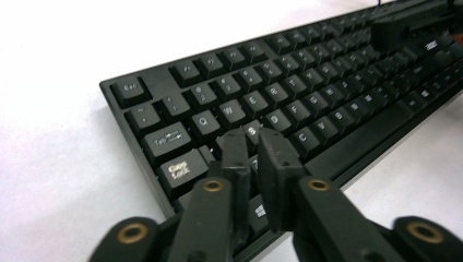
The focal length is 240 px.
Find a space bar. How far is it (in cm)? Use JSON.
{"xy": [334, 161], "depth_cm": 14.8}
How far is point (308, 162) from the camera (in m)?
0.142
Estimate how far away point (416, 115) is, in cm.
19.1
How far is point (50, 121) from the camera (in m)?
0.141
